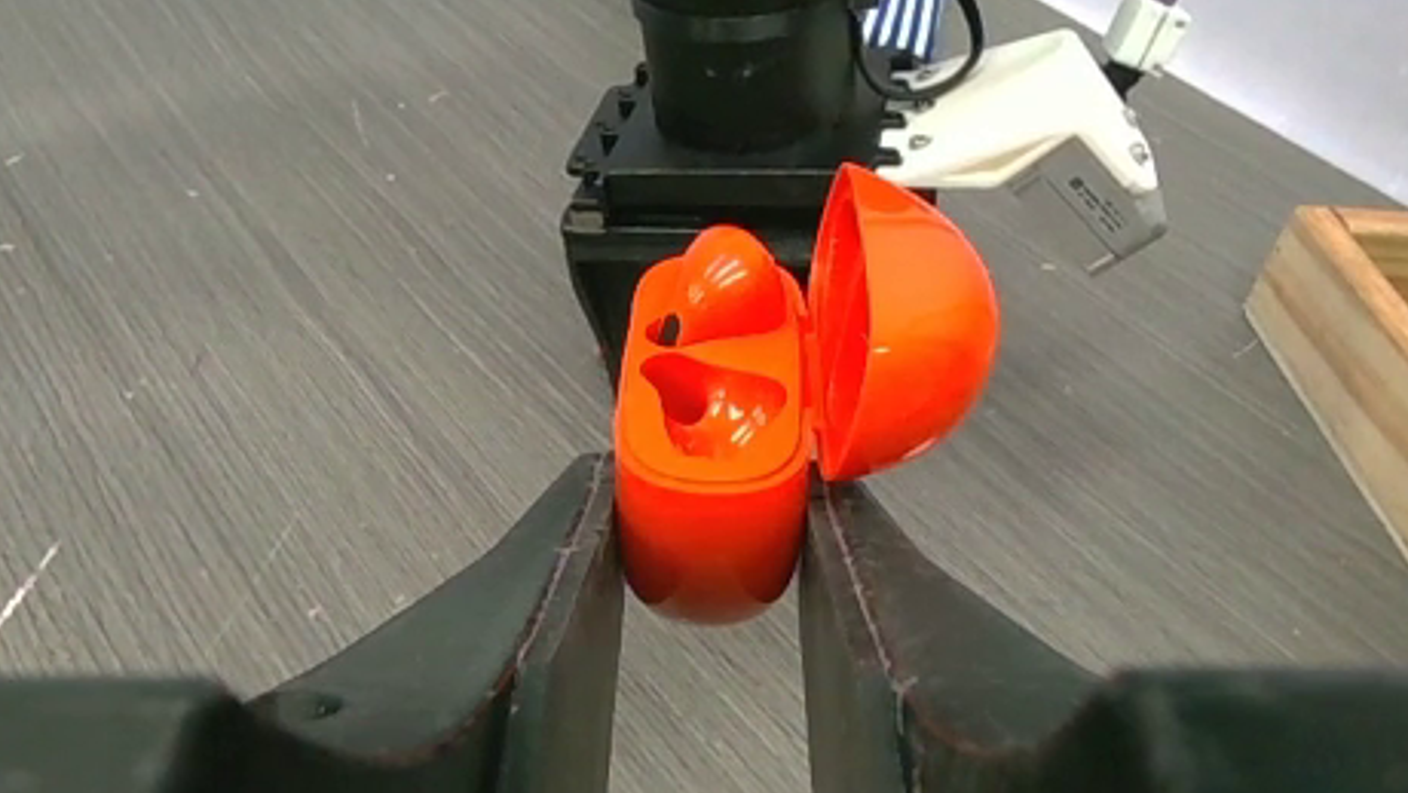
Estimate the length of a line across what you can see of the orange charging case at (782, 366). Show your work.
True size: about 4.7 cm
Edge pixels: (620, 524), (939, 215)
Apparent size = sqrt((939 - 620)^2 + (524 - 215)^2) = 444 px
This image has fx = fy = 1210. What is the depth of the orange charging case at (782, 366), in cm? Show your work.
Distance = focal length * true size / apparent size = 1210 * 4.7 / 444 = 12.8 cm
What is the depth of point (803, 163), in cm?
30.7
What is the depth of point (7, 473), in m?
0.34
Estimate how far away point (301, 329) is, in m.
0.40
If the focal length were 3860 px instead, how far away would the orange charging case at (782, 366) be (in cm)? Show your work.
Distance = focal length * true size / apparent size = 3860 * 4.7 / 444 = 40.9 cm
